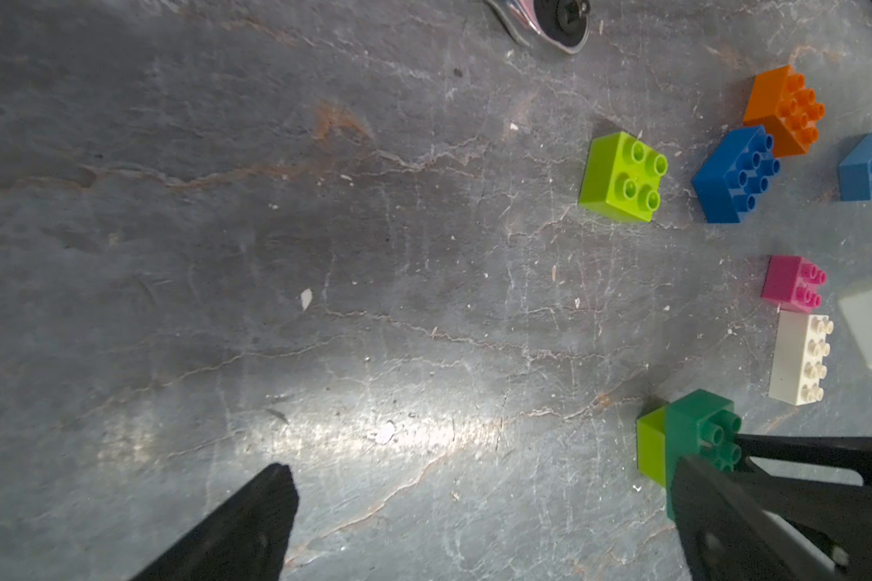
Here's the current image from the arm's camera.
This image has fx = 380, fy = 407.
Would the lime brick at (x=623, y=177) need a longer hook than the paler blue brick at (x=871, y=165) to pull it in to the camera?
1: no
2: yes
=> 1
Scanning the picture right to left like Arabic text, which would you reach first, the lime brick at (x=623, y=177) or the orange brick at (x=783, y=109)?
1: the orange brick
2: the lime brick
=> 1
Cropping away the upper part of the picture bit by bit, which of the pink brick at (x=793, y=279) or the paler blue brick at (x=871, y=165) is the last to remain?
1: the paler blue brick
2: the pink brick
=> 2
To approach the pink brick at (x=793, y=279) from its side facing toward the gripper, should you come in from the right or left, in the camera's view?
1: left
2: right
=> 1
Would moving the orange brick at (x=783, y=109) rightward in the camera view bring it horizontally closer to the lime brick at (x=623, y=177)?
1: yes
2: no
=> 2
Does the pink brick at (x=793, y=279) fail to be farther from the camera than the lime brick at (x=623, y=177)?
1: yes
2: no
=> 2
